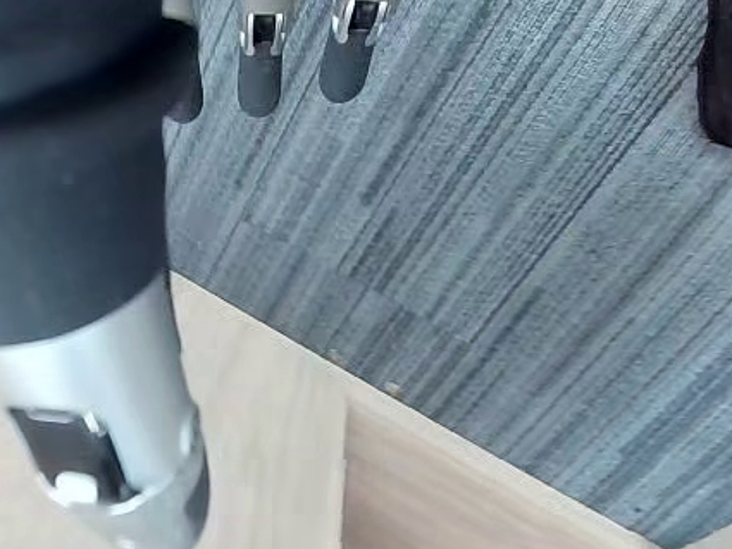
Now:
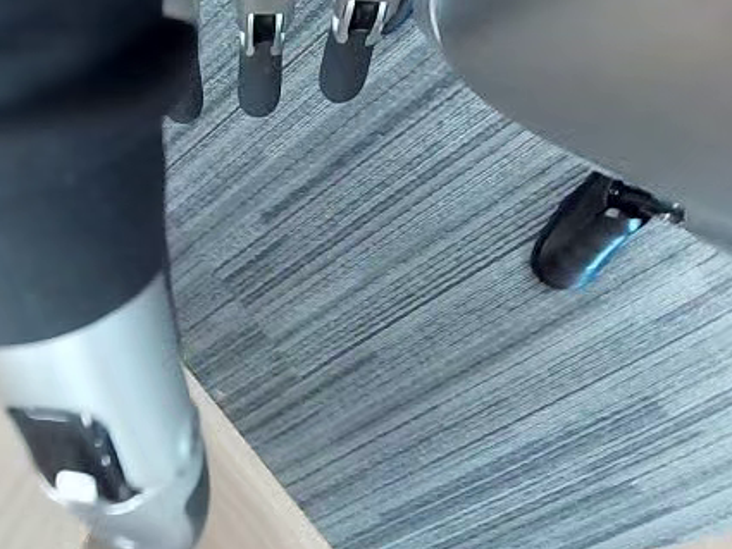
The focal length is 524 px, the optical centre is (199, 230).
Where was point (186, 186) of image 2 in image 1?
[278, 201]
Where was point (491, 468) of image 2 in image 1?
[723, 361]
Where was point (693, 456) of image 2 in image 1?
out of view
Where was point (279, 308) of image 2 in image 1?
[417, 282]
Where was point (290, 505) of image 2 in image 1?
[516, 474]
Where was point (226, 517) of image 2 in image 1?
[451, 508]
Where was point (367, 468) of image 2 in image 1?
[582, 410]
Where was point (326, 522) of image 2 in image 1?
[563, 479]
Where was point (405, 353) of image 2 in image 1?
[572, 277]
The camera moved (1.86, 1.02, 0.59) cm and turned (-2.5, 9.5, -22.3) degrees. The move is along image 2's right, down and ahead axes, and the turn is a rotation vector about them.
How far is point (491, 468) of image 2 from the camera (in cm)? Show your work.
In image 1: (723, 361)
Lens distortion: too large to triangulate
Depth: about 63.5 cm
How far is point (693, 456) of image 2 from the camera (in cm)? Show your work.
In image 1: out of view, so can't triangulate
Depth: about 57.9 cm
